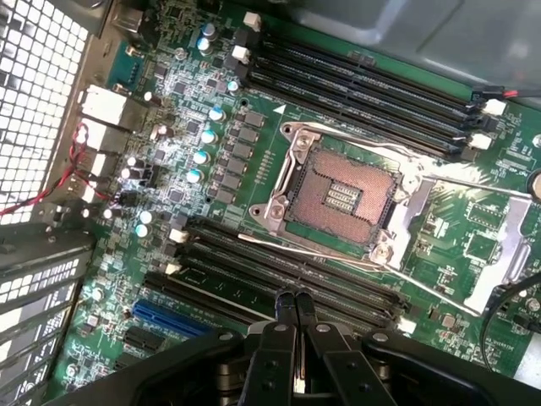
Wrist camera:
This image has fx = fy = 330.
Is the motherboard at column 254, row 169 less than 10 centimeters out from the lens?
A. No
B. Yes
A
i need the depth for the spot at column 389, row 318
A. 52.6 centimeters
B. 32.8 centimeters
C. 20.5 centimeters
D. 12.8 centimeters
C
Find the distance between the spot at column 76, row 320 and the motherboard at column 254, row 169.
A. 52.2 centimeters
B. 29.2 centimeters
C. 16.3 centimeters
C
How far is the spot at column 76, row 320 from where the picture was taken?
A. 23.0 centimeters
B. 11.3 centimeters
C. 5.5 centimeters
A
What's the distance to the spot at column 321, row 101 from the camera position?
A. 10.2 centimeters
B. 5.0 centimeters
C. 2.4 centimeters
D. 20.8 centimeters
D
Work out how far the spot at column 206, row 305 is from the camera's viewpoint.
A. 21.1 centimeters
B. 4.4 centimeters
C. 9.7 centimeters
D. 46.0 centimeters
A
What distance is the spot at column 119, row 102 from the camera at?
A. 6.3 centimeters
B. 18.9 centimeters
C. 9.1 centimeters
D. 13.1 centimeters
B
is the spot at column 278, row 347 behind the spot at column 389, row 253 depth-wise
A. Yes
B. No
B
